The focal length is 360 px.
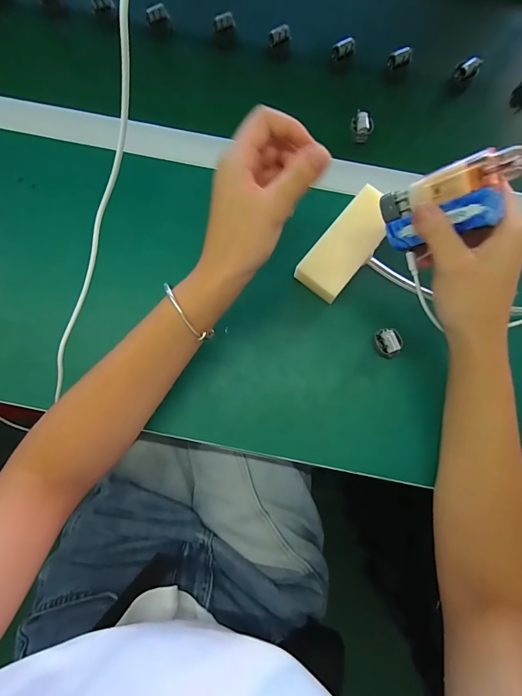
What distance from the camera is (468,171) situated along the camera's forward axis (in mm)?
253

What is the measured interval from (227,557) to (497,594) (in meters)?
0.26

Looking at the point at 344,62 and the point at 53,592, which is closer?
the point at 53,592

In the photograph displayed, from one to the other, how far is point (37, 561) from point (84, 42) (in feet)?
1.94

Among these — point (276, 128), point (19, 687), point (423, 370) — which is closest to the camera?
point (19, 687)

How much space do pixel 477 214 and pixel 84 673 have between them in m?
0.39

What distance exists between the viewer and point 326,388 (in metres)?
0.36

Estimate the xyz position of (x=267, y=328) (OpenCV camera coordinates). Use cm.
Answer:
(0.7, -2.0, 37.3)

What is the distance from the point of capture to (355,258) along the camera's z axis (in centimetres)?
36.1

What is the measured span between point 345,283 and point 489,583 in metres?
0.29

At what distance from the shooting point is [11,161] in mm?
391

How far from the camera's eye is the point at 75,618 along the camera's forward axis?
0.38m

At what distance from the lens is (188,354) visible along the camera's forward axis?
319mm

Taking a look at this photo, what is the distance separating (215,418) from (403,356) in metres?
0.20

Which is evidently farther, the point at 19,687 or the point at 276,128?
the point at 276,128

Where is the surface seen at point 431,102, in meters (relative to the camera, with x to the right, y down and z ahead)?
(0.213, -0.307, 0.448)

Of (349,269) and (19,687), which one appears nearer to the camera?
(19,687)

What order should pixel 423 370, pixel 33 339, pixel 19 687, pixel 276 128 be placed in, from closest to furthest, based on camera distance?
pixel 19 687 → pixel 276 128 → pixel 423 370 → pixel 33 339

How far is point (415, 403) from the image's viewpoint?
346 mm

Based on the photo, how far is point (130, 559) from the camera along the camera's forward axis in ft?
1.37

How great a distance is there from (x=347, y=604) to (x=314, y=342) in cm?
84.9

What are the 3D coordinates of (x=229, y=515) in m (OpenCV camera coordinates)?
(-0.038, 0.201, 0.429)

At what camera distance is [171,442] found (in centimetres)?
49.0
